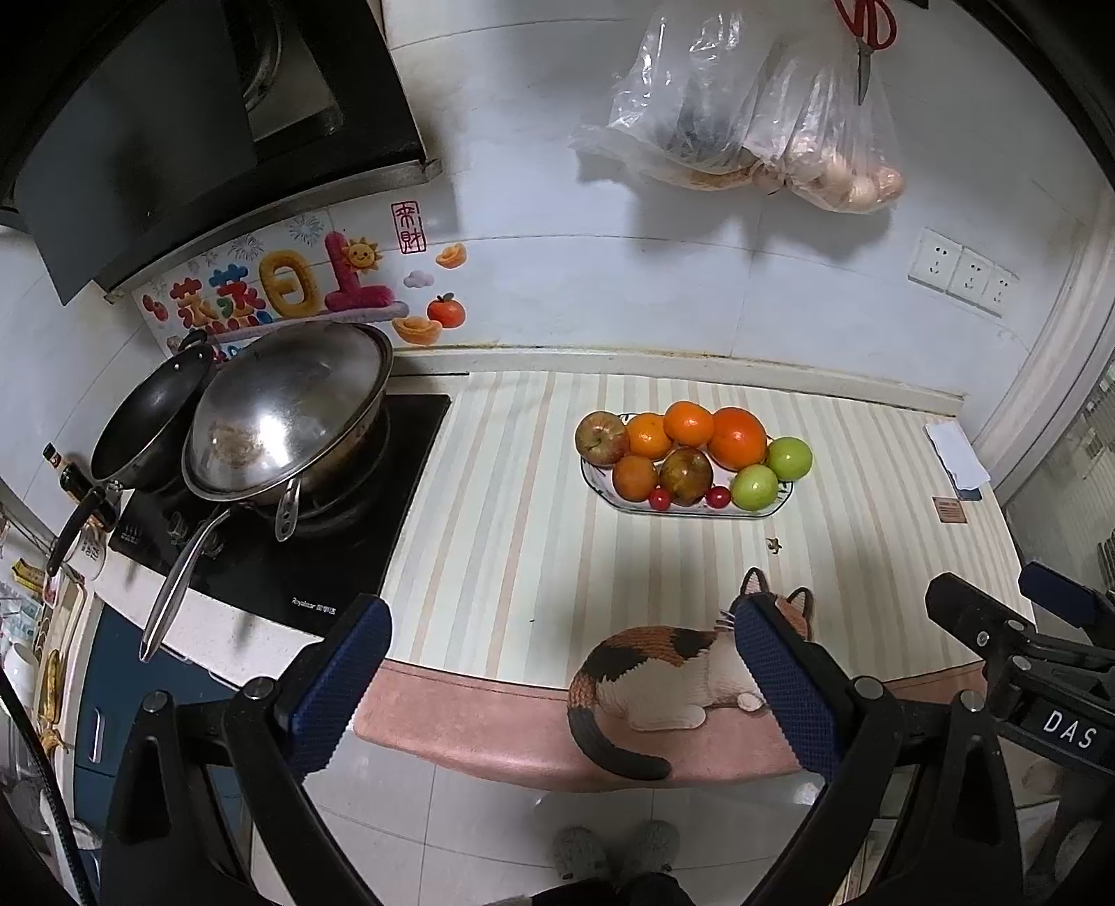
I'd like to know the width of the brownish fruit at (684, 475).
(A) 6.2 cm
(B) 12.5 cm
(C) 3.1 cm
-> (A) 6.2 cm
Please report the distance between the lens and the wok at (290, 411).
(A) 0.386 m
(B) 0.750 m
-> (A) 0.386 m
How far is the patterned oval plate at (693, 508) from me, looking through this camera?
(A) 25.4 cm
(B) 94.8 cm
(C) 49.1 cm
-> (C) 49.1 cm
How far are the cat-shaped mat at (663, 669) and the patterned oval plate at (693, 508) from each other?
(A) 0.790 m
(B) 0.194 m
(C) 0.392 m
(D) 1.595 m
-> (B) 0.194 m
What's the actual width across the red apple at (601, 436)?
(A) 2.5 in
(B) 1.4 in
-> (A) 2.5 in
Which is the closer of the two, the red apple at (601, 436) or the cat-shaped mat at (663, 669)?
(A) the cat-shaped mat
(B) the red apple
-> (A) the cat-shaped mat
